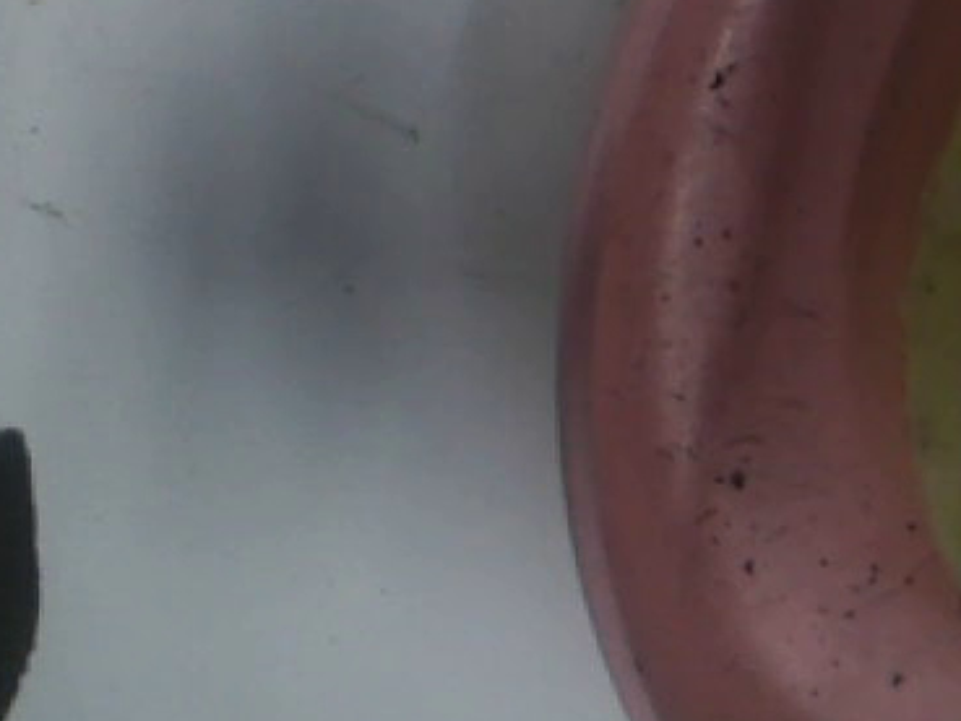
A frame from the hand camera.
Q: Relative to my fingertips, how far to the side is the round pink plate located at (x=740, y=394) in m? Digits only. Positive means left.
A: -0.031
Q: How far ahead along the tool axis is the round pink plate located at (x=740, y=394) from the TCP in m? Digits only.
A: 0.045
